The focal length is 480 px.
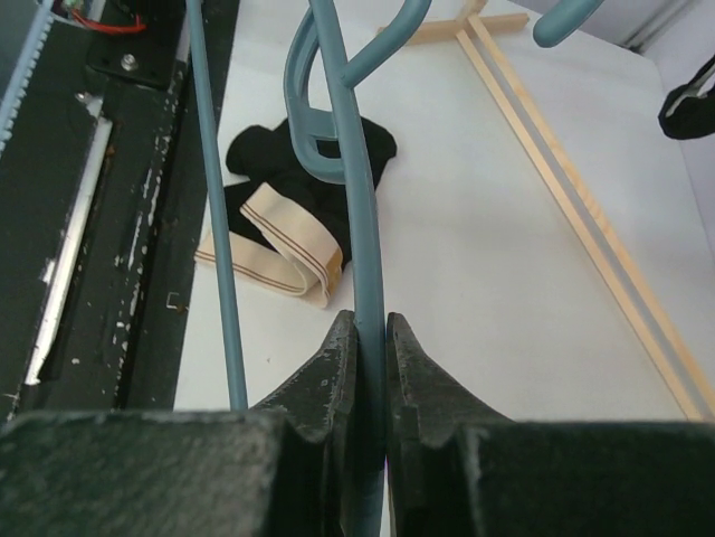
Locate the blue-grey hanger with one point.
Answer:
[349, 168]

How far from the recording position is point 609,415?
506 mm

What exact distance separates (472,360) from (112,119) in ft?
1.314

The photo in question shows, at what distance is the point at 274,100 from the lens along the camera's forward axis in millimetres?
506

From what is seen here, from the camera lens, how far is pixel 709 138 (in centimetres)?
72.3

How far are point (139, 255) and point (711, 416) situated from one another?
2.062 feet

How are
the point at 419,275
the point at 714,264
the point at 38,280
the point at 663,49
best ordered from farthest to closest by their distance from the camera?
the point at 663,49 > the point at 714,264 > the point at 419,275 > the point at 38,280

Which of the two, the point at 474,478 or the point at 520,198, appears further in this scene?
the point at 520,198

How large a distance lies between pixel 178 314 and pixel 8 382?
0.119m

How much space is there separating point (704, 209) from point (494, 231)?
1.362 ft

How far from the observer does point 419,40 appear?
618mm

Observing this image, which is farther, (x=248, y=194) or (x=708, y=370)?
(x=708, y=370)

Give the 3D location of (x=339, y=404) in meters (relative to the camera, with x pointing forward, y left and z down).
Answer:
(0.082, 0.003, 0.023)

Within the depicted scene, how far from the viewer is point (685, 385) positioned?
551 mm

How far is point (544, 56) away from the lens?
712mm

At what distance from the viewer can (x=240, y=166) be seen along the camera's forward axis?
0.443m

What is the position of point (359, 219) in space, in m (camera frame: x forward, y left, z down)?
(0.124, -0.001, -0.012)

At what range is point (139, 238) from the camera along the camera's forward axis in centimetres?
40.5
